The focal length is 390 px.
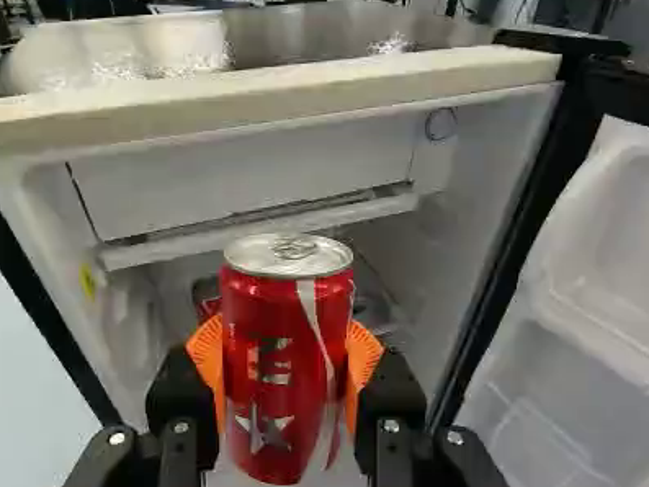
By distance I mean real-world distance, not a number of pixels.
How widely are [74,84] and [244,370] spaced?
9.22 inches

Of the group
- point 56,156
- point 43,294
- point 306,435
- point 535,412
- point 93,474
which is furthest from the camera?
point 535,412

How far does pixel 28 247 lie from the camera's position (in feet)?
0.822

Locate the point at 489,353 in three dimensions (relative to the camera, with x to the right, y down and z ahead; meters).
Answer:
(0.168, 0.114, 0.406)

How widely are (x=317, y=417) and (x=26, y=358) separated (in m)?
1.166

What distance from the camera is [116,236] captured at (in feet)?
1.155

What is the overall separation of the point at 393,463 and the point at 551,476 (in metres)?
0.373

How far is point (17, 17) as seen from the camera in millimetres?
5139

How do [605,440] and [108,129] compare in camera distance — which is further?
[605,440]

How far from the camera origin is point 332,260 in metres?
0.155

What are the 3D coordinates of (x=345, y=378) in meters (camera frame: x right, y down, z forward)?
(0.009, 0.057, 0.161)

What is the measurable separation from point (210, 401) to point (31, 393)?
1.082 m

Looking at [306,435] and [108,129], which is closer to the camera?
[306,435]

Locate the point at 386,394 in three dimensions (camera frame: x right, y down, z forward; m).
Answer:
(0.022, 0.053, 0.135)

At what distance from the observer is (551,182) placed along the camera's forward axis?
36.9 cm

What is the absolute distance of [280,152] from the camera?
37.2 cm

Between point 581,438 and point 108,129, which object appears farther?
point 581,438

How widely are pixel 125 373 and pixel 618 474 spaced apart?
17.90 inches

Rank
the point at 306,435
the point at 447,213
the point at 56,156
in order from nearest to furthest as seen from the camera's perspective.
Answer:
the point at 306,435
the point at 56,156
the point at 447,213

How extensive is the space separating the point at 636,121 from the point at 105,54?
0.416 meters

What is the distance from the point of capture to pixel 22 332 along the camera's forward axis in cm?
104.1

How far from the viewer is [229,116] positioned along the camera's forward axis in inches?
9.78

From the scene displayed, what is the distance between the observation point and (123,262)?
0.360m
